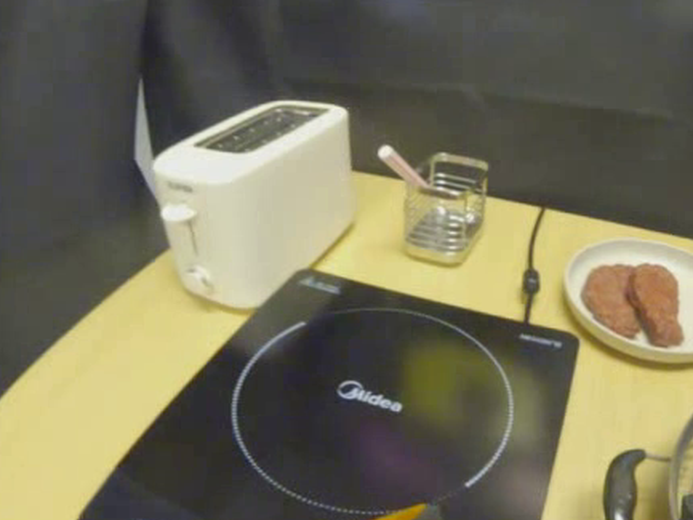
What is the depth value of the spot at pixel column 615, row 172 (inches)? 25.5 in
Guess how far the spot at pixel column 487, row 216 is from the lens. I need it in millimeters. 705 mm
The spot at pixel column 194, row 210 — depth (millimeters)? 487 mm
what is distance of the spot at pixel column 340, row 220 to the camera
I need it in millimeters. 658 mm
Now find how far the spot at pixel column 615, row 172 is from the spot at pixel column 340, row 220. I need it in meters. 0.397 m
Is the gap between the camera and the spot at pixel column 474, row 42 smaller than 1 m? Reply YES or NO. YES
